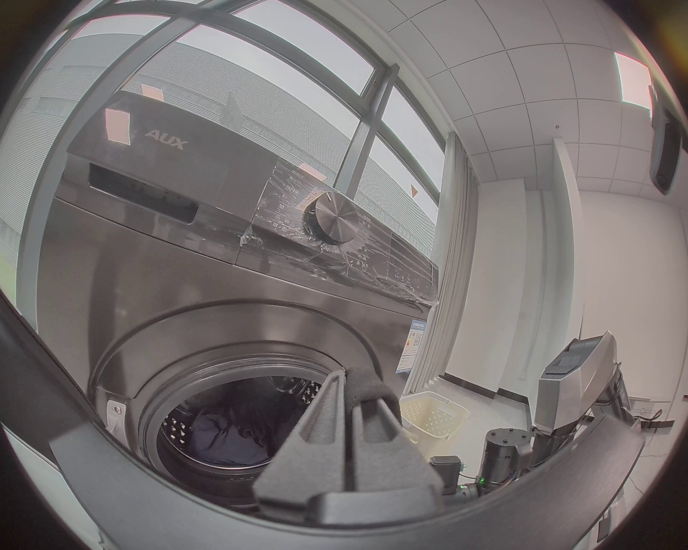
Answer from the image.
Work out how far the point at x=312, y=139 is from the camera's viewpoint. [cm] It's 96.6 cm away.
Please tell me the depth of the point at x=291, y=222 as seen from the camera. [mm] The depth is 173 mm.
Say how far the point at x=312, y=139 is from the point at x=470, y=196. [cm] They're about 208.7 cm apart.
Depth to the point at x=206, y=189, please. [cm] Maybe 12.3 cm.
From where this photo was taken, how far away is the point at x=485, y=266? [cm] 203.6 cm.
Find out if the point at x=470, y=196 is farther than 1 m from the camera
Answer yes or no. Yes.
